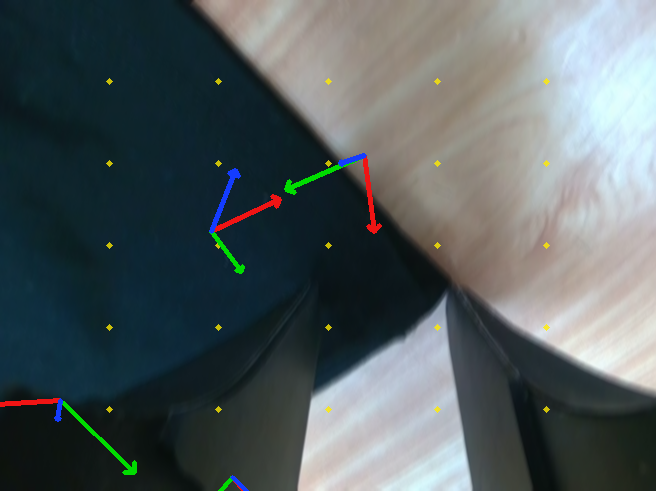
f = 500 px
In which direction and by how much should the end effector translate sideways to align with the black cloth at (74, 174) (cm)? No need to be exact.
Left 9 cm
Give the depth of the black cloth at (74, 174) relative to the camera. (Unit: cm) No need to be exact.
15 cm
